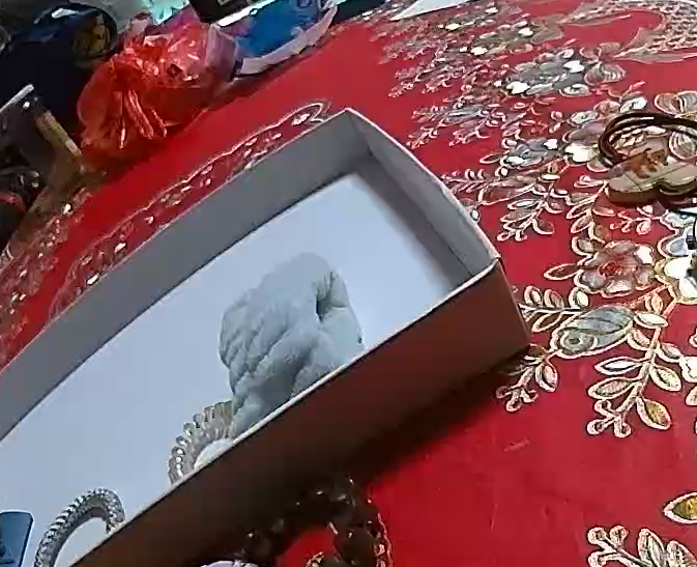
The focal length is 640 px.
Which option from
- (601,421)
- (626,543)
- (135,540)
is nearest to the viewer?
(626,543)

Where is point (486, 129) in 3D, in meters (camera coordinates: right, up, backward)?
(0.069, 0.085, -0.334)

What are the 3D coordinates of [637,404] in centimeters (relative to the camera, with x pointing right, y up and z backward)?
(7.8, -3.1, -15.9)

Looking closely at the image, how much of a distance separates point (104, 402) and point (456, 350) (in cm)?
21.8

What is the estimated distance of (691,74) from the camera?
0.948 feet

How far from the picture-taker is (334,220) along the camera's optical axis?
32.9 centimetres

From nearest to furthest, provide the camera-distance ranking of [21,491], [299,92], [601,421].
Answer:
1. [601,421]
2. [21,491]
3. [299,92]

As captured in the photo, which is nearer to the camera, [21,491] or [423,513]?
[423,513]

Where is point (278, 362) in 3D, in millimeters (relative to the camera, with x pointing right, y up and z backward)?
(-20, -22, -184)

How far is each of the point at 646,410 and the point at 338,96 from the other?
1.353ft

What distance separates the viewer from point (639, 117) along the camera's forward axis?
0.888ft

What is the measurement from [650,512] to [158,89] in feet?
2.409

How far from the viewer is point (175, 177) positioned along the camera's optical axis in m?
0.584

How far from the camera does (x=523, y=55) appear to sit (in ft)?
1.313

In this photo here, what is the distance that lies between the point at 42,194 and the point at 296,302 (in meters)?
0.899

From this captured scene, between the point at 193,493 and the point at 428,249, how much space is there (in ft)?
0.450

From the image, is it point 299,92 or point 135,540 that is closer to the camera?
point 135,540

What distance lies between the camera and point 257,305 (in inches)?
8.41

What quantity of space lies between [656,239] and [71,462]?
28.6cm

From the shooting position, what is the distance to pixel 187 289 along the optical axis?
14.30 inches

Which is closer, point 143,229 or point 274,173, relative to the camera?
point 274,173

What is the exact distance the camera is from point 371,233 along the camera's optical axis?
11.76 inches

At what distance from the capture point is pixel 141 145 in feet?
2.416
